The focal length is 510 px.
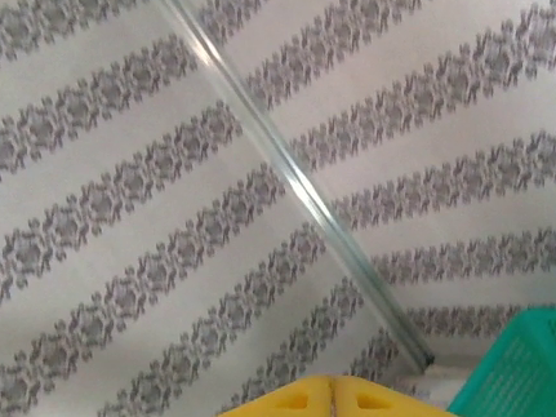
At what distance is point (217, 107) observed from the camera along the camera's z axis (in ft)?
2.964

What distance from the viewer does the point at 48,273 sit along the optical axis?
2.416ft

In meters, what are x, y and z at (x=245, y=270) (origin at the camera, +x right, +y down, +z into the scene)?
(-0.054, 0.106, 0.881)

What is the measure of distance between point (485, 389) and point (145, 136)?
0.642 metres

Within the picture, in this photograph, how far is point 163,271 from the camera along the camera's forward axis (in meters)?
0.815

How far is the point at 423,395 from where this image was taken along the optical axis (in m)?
0.836

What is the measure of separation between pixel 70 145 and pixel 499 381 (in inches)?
28.14

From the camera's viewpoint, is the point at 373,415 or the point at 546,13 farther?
the point at 546,13

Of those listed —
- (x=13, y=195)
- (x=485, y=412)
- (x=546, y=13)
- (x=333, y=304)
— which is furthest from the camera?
(x=333, y=304)

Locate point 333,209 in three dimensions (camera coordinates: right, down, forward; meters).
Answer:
(0.106, 0.002, 0.952)

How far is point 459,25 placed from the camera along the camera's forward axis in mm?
572

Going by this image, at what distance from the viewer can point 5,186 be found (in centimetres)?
72.8

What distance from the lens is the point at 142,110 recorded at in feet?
2.752

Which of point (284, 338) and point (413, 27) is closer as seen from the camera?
point (413, 27)

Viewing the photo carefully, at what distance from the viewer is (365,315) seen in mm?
989

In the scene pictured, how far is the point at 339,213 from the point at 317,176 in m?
0.084

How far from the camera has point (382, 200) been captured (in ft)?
2.771

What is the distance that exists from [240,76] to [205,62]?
0.209 feet

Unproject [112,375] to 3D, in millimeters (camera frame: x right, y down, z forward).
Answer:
(-237, 241, 755)

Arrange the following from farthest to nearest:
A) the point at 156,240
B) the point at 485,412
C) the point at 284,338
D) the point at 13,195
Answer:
the point at 284,338
the point at 156,240
the point at 13,195
the point at 485,412

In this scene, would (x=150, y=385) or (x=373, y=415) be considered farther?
(x=150, y=385)

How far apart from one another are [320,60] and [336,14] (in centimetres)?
8.2

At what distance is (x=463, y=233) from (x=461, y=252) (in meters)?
0.042
